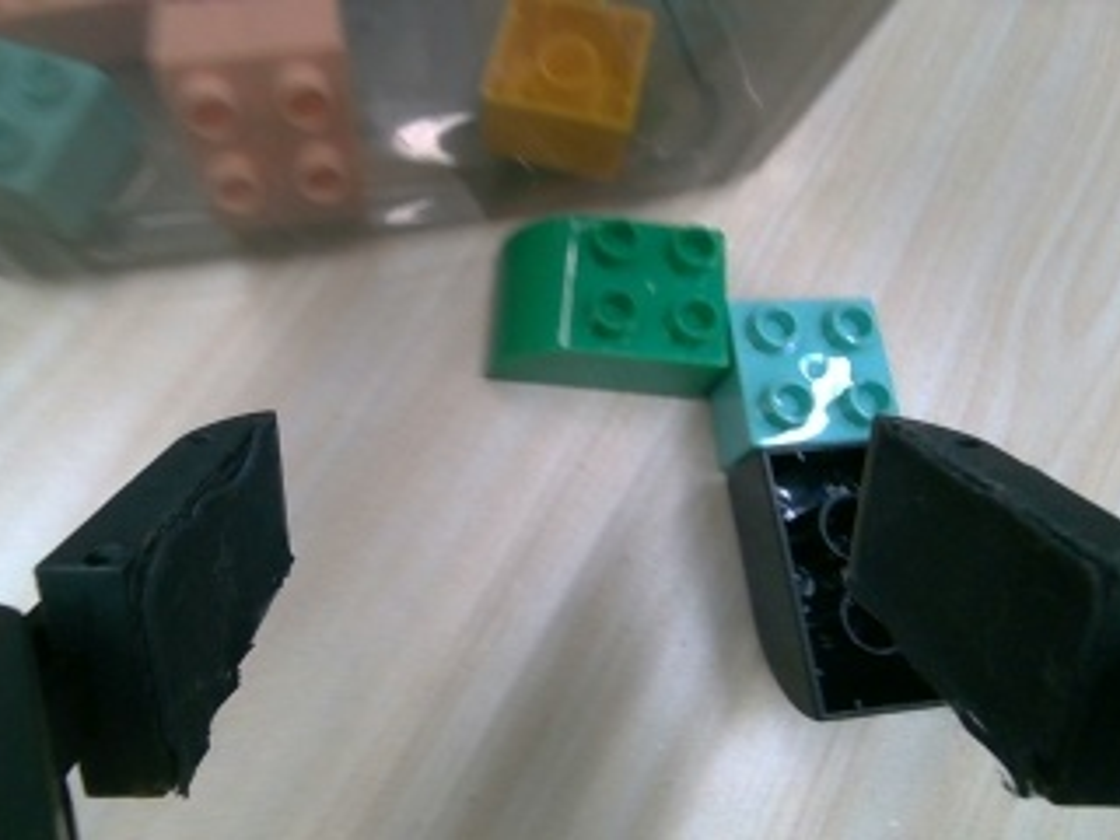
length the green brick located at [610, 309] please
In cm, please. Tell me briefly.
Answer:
About 4.9cm.
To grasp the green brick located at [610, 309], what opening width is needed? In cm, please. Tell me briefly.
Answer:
Probably around 3.4cm.
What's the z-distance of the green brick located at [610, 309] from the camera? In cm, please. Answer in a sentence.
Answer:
It's about 15.4cm away.
